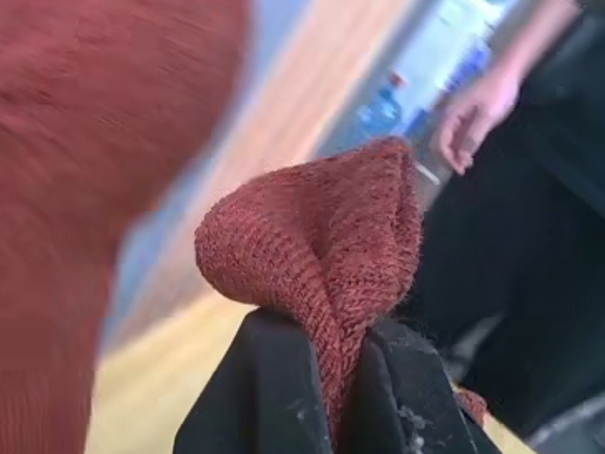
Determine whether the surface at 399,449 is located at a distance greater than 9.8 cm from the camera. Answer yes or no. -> No.
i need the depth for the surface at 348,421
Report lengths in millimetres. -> 72
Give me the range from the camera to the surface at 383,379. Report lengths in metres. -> 0.070
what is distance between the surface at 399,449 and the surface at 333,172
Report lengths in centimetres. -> 5.6
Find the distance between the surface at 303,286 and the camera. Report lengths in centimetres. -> 8.3
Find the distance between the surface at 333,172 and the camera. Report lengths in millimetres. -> 110
